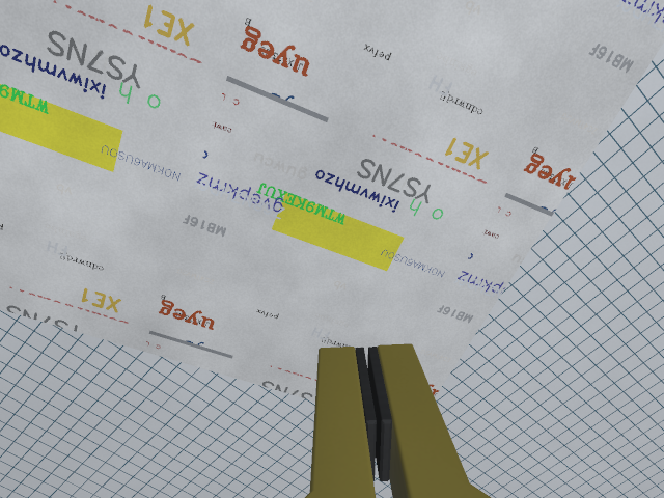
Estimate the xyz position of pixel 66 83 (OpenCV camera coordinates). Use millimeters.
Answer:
(-90, -56, 158)

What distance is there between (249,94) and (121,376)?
0.139 meters

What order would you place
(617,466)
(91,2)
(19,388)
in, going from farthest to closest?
(617,466)
(19,388)
(91,2)

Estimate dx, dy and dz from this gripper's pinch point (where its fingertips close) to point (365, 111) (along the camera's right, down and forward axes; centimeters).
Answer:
(0.4, -7.8, 5.9)

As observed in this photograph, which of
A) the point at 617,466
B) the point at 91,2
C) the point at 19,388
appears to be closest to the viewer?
the point at 91,2

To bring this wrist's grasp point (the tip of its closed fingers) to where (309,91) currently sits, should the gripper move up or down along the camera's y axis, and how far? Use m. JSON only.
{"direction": "up", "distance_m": 0.084}

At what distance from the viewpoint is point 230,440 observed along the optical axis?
23.0 cm

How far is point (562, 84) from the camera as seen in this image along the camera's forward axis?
16.4 cm

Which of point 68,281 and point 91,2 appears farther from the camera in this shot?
point 68,281

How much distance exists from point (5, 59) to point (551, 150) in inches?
7.60

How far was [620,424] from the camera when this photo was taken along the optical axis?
0.772 ft

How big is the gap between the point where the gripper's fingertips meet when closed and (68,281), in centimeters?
14.3

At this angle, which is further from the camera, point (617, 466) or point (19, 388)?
point (617, 466)

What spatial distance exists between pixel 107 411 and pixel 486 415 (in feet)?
0.597

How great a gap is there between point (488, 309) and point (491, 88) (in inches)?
3.64

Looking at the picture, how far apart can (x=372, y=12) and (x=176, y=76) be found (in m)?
0.069

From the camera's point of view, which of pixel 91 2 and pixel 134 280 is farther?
pixel 134 280

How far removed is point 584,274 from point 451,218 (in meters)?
0.065

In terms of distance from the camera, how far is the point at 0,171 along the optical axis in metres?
0.170

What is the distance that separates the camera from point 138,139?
16.7cm

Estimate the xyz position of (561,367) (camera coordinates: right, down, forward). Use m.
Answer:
(0.108, 0.056, 0.218)

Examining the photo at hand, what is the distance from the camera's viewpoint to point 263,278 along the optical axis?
19.3 centimetres

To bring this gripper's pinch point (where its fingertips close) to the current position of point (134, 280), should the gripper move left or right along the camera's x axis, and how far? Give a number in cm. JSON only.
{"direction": "left", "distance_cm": 8.9}

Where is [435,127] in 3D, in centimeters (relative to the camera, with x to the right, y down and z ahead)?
(3.7, -4.4, 16.9)

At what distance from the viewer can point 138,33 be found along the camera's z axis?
0.153 metres

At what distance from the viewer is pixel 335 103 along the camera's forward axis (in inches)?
6.47

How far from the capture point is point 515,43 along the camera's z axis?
0.158 metres
